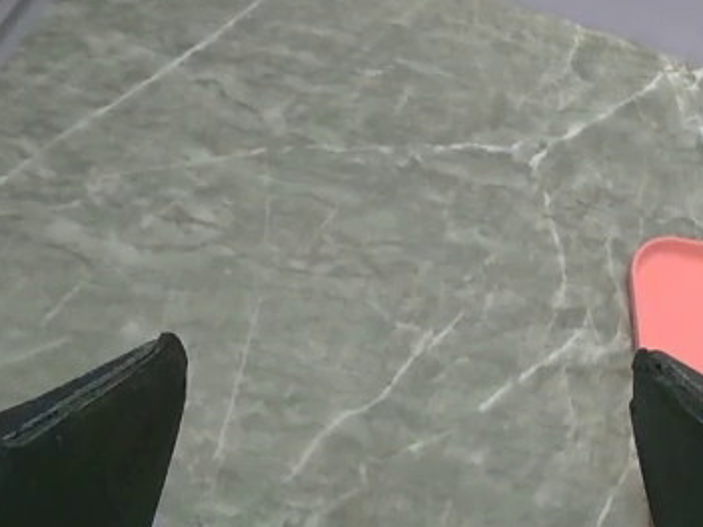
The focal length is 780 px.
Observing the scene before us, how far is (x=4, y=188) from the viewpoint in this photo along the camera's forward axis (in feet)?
1.408

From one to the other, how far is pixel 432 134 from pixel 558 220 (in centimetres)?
9.7

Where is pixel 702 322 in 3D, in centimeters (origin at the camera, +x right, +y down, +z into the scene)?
(20.8, 3.5, 44.5)

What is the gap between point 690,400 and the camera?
111mm

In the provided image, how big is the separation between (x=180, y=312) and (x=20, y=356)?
7.4 cm

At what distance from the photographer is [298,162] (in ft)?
1.539

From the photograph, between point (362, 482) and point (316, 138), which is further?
point (316, 138)

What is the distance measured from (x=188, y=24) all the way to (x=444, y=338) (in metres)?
0.268

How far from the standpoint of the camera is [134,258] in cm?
41.7

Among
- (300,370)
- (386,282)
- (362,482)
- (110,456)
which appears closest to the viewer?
(110,456)

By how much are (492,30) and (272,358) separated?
12.22 inches

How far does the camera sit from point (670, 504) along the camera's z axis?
119 millimetres

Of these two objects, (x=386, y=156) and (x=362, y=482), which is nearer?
(x=362, y=482)

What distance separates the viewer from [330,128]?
0.488 meters

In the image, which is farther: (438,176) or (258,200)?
(438,176)

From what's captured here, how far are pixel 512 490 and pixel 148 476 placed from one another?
27.5cm

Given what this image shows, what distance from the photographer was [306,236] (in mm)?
441

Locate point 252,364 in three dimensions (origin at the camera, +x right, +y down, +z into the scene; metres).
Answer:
(-0.048, 0.050, 0.393)

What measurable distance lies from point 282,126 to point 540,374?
0.700ft

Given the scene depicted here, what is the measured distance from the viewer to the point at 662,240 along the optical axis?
1.520 feet

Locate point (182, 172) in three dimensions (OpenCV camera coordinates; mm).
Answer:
(-94, -51, 452)

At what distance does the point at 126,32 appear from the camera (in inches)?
19.93

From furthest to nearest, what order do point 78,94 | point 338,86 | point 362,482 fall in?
point 338,86, point 78,94, point 362,482
